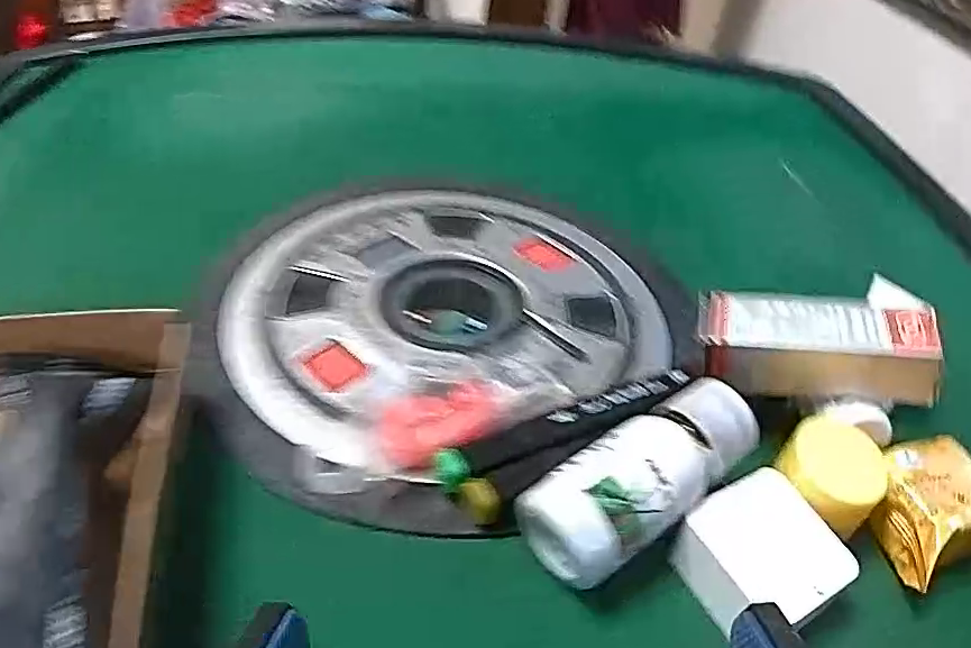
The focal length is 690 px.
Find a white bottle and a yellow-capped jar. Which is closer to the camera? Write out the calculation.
White bottle: pixel (614, 493), depth ~ 19.5 cm
Yellow-capped jar: pixel (833, 471), depth ~ 21.9 cm
Depths: 19.5 < 21.9
Closer to the camera: white bottle
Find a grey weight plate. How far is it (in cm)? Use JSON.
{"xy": [345, 302], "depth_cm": 28.6}
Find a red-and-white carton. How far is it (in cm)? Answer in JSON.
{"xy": [816, 336], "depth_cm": 22.9}
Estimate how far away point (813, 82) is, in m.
0.64
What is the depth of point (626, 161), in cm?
42.3
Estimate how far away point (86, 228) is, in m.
0.30
